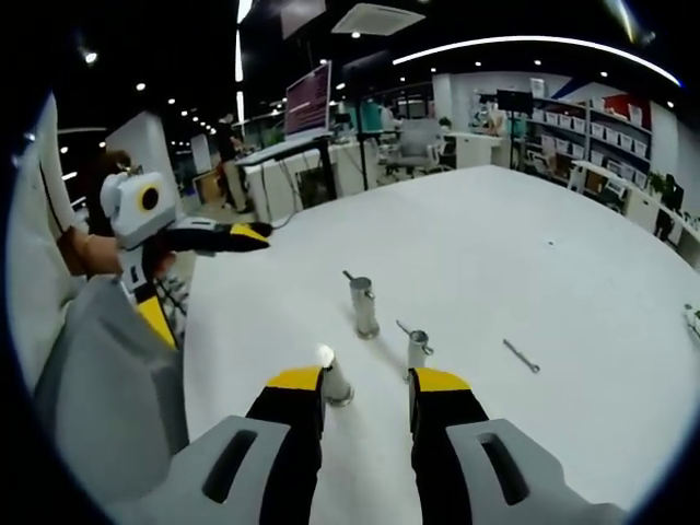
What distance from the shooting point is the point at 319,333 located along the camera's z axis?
241 millimetres

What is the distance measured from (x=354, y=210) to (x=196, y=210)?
5.317m

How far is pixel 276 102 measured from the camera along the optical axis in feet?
13.478

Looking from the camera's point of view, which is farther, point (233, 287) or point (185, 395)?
point (233, 287)

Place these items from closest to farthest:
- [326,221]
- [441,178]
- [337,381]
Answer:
[337,381]
[326,221]
[441,178]

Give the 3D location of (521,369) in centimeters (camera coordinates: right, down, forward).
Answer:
(15.1, 9.5, 16.5)

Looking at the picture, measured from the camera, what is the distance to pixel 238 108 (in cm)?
381.4

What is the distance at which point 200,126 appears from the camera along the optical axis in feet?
11.760

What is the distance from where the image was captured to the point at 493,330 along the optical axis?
0.685 ft

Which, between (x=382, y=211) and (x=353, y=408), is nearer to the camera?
(x=353, y=408)

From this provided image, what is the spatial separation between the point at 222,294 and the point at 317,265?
16.1 cm

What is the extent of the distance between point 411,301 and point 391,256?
0.332 feet

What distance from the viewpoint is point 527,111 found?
223.1 centimetres

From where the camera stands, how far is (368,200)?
0.568 meters

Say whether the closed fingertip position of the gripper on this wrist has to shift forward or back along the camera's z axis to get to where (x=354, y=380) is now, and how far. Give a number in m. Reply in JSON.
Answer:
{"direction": "forward", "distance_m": 0.065}

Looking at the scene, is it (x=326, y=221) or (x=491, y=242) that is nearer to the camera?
(x=491, y=242)

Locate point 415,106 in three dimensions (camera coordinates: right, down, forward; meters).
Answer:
(1.349, -4.005, 4.649)

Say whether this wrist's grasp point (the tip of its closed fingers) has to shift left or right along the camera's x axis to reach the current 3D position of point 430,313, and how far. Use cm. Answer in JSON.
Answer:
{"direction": "right", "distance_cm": 7.3}

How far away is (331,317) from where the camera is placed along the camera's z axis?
25.8cm

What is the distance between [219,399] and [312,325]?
135 mm

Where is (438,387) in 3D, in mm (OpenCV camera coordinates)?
(31, 48, 80)

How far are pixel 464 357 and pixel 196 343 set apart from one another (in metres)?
0.314

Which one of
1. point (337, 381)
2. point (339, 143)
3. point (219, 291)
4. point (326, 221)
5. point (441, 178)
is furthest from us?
point (339, 143)

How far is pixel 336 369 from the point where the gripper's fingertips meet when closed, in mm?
32

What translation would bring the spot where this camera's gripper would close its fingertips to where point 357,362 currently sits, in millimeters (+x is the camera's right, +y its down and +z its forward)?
(-7, 28, 80)

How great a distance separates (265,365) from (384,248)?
247 millimetres

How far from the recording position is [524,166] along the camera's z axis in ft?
10.655
